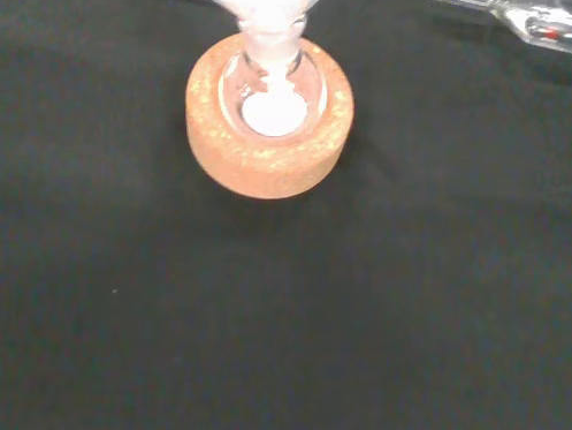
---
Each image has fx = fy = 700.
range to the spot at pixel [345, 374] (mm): 315
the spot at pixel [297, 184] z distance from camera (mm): 337
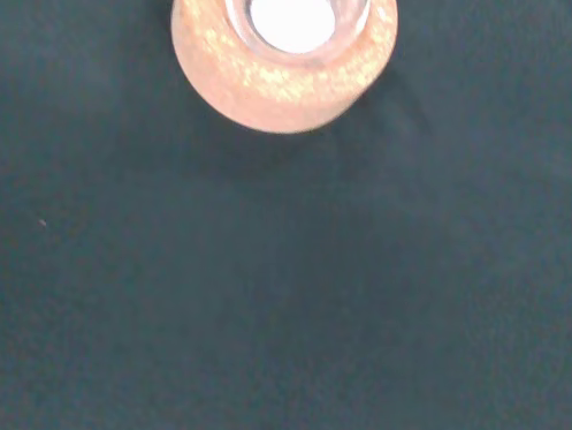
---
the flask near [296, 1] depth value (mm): 236
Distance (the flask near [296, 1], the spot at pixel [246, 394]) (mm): 134
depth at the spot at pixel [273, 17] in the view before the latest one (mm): 248
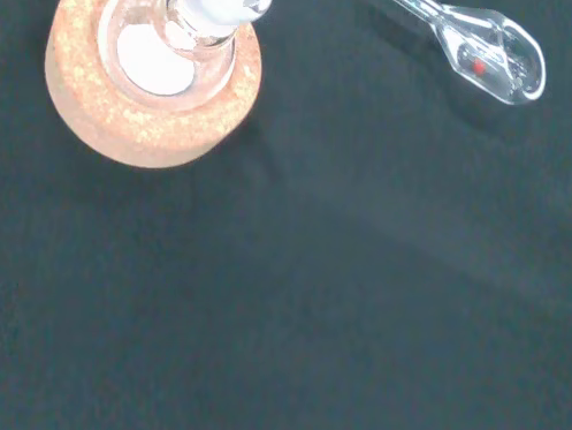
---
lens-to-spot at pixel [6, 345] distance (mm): 255
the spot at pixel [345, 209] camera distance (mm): 321
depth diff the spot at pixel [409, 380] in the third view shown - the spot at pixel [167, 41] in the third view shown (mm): 64
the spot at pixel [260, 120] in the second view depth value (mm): 255
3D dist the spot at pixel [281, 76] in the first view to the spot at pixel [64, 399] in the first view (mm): 164
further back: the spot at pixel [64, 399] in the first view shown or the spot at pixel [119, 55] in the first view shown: spot at pixel [119, 55] in the first view shown
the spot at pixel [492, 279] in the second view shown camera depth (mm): 274
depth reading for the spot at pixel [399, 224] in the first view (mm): 346
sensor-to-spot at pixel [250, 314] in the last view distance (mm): 293
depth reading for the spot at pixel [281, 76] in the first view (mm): 308
